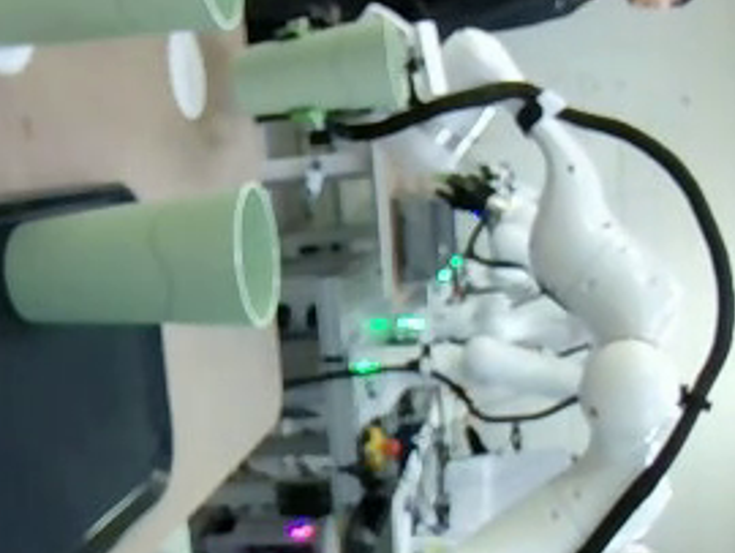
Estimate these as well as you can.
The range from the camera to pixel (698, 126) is 5.24 m.
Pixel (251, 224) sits 0.63 m from the camera.
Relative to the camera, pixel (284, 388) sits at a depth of 2.48 m.
